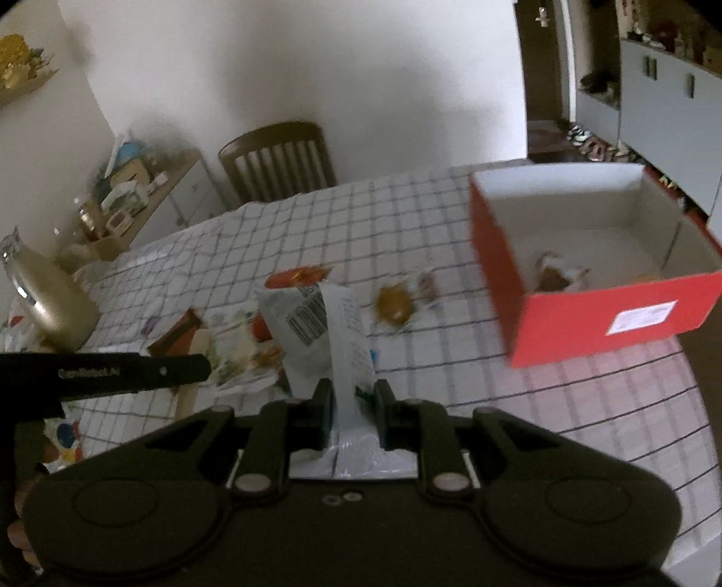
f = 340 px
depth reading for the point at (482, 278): 39.1 cm
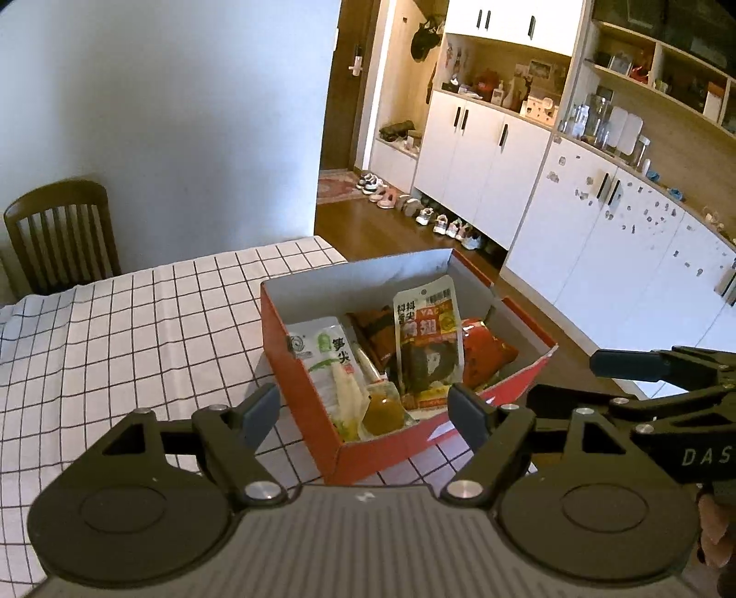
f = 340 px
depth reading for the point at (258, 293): 50.8 cm
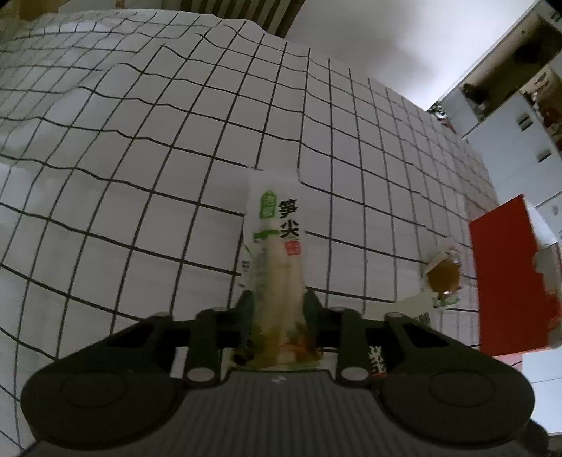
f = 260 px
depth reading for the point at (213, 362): 6.5 cm
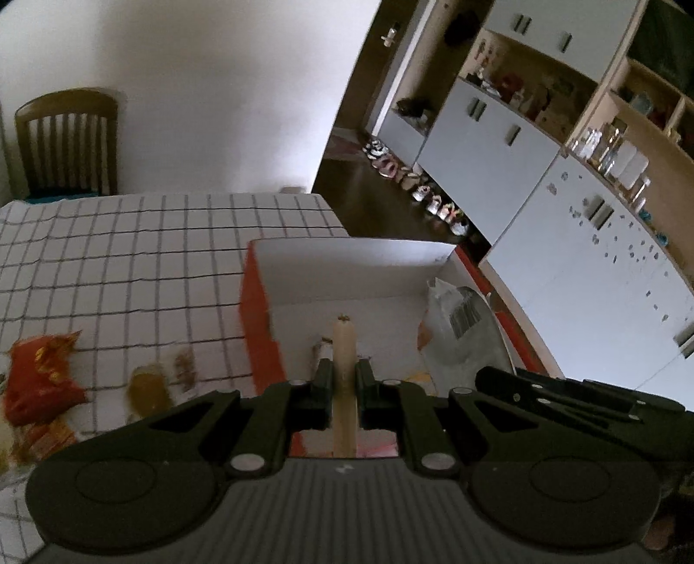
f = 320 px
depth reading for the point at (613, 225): 116.7 cm
